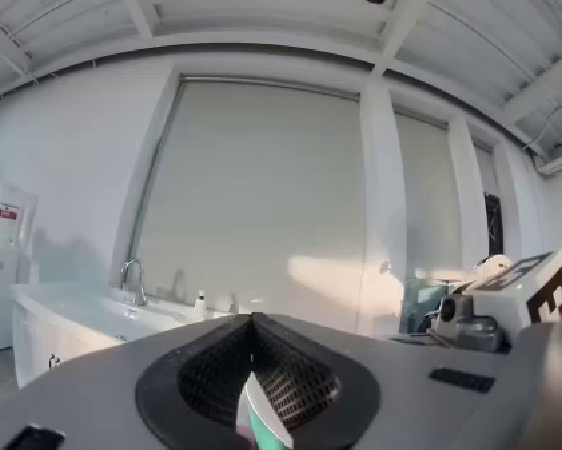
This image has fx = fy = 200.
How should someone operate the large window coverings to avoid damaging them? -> Raise or lower them gently
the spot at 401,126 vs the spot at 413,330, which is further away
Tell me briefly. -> Probably the spot at 401,126.
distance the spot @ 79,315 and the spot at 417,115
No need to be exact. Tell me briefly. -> ~9 ft
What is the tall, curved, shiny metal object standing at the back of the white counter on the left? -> It is a faucet.
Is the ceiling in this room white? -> Yes, it is white
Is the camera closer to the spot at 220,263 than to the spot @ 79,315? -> No.
